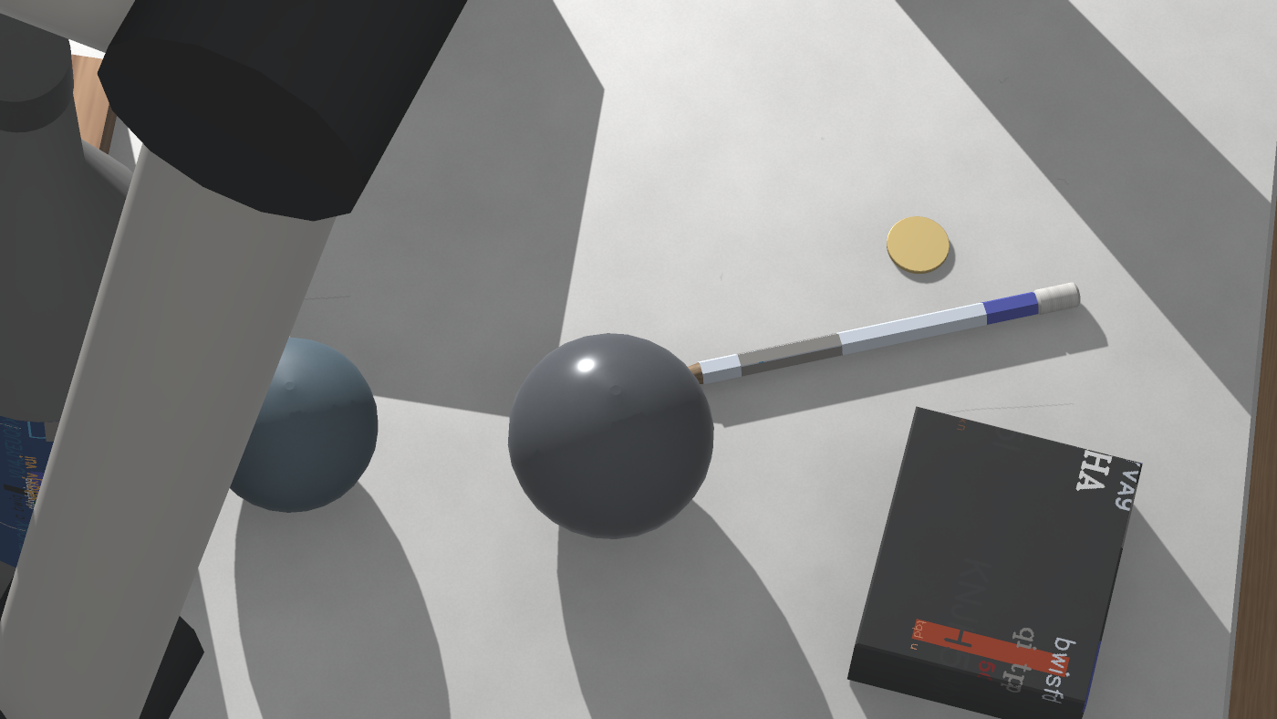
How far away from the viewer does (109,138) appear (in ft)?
5.581

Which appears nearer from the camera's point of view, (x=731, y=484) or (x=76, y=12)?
(x=76, y=12)

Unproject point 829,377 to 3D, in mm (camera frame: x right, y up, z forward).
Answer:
(64, -6, 1682)

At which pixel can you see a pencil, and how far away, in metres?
(887, 333), 1.682 metres

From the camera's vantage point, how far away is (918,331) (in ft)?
5.524

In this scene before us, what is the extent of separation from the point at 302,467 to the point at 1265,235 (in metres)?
0.346

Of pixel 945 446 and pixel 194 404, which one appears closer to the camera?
pixel 194 404

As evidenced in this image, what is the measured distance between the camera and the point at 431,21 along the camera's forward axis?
3.403 ft

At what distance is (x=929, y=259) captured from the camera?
5.583 feet

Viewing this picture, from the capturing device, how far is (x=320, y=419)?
1.606 meters

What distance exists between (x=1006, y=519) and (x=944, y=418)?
41 millimetres

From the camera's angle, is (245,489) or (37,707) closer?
(37,707)

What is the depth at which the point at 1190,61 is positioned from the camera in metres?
1.744

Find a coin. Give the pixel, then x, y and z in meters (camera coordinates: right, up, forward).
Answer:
[918,244], at (0.094, 0.039, 1.704)

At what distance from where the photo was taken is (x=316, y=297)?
1.686 metres

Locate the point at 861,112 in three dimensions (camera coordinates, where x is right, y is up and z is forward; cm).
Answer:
(7.6, 8.5, 172.8)

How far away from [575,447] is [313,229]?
497 mm

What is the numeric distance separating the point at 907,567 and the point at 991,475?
43mm

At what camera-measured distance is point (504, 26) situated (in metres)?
1.737
